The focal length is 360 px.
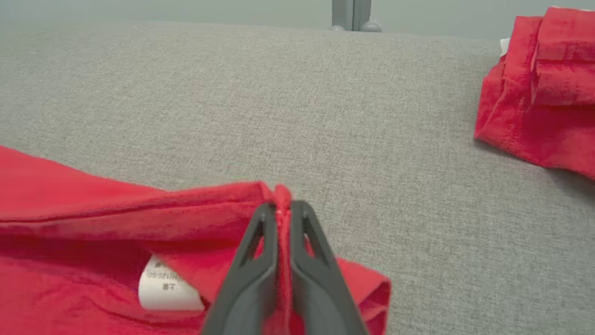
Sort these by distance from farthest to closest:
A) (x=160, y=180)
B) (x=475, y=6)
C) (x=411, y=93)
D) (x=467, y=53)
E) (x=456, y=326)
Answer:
(x=475, y=6)
(x=467, y=53)
(x=411, y=93)
(x=160, y=180)
(x=456, y=326)

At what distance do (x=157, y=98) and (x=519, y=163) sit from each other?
0.26 meters

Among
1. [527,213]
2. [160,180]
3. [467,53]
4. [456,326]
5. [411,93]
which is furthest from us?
[467,53]

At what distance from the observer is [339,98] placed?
272mm

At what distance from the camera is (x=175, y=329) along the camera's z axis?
15.0cm

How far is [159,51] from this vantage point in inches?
13.96

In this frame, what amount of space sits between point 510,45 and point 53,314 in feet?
1.02

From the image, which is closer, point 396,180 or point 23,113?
point 396,180

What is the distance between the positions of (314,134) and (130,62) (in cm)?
21.2

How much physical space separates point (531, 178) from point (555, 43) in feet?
0.23

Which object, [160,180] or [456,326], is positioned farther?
[160,180]

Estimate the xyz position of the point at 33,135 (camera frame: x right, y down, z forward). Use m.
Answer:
(-0.204, -0.026, 0.262)

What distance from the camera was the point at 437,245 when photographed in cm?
18.0

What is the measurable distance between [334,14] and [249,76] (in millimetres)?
426

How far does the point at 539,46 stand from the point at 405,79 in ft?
0.34

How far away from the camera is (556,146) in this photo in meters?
0.20

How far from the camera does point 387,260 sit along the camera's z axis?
0.18 metres

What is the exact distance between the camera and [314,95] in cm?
27.6

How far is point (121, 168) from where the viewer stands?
22.9 centimetres

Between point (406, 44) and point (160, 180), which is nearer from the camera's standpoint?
point (160, 180)

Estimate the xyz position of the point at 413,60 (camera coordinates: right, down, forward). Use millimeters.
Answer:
(99, -92, 317)

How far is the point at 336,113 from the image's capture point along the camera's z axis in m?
0.26

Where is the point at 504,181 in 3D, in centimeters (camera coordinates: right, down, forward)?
(11.5, 0.8, 20.6)
